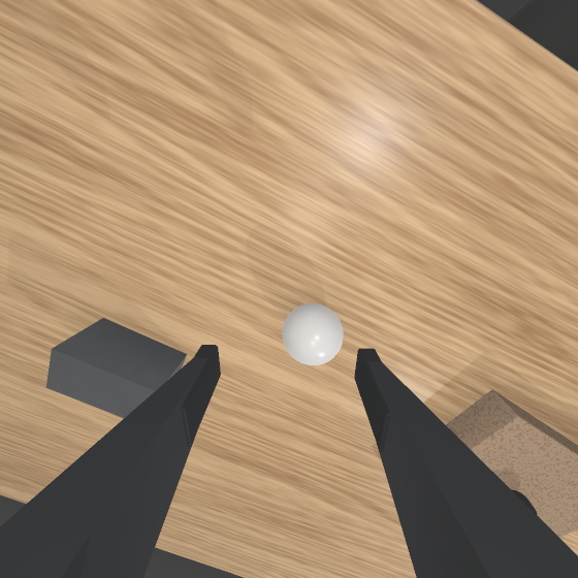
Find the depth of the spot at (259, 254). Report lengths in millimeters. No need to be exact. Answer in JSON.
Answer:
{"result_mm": 173}
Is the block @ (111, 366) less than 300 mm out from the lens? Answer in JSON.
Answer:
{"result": true}
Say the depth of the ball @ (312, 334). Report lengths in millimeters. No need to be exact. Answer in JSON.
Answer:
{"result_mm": 148}
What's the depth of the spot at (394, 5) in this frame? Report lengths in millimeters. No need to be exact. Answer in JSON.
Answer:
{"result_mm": 122}
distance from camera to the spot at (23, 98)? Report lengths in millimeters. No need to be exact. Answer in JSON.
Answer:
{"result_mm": 148}
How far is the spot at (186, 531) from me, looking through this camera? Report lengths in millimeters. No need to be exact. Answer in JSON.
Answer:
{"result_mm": 312}
